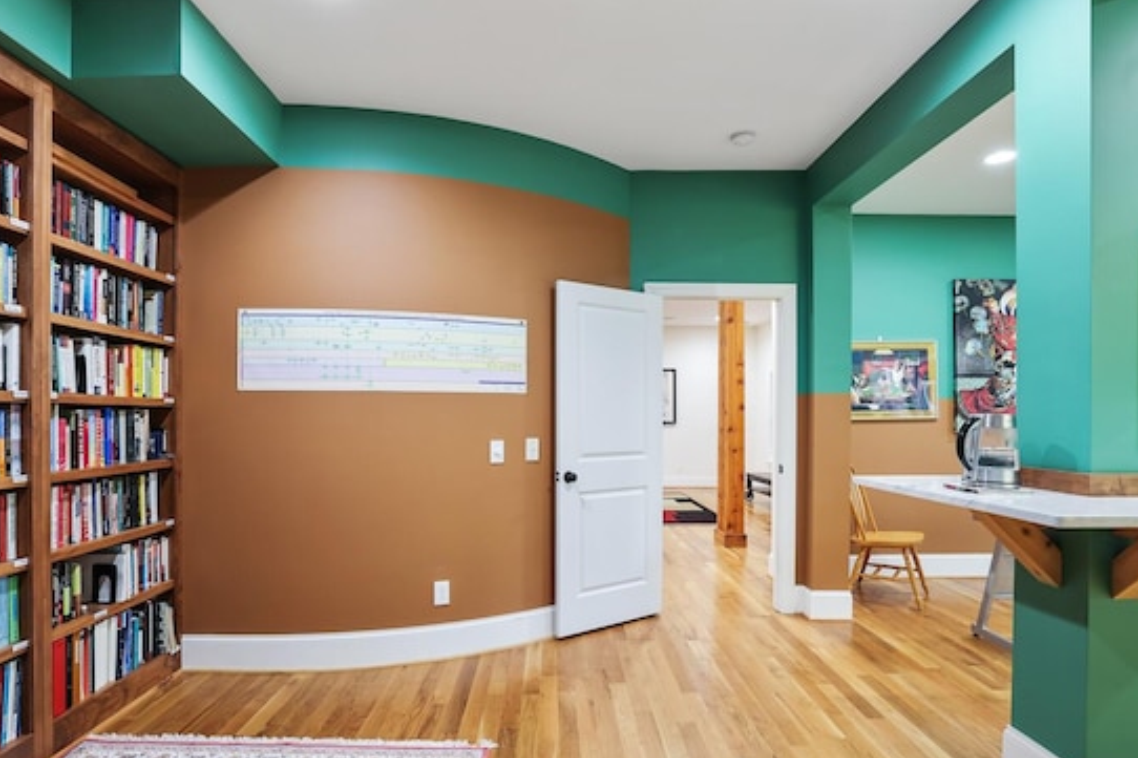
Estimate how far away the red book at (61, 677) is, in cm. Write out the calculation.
Opposite edges: (60, 639), (60, 715)
Real span ≈ 28.9 cm
Span in the image = 715 − 639 = 76 px
Focal length ≈ 620 px
Distance = focal length × real span ÷ span in the image = 620 × 28.9 ÷ 76 = 235.8 cm
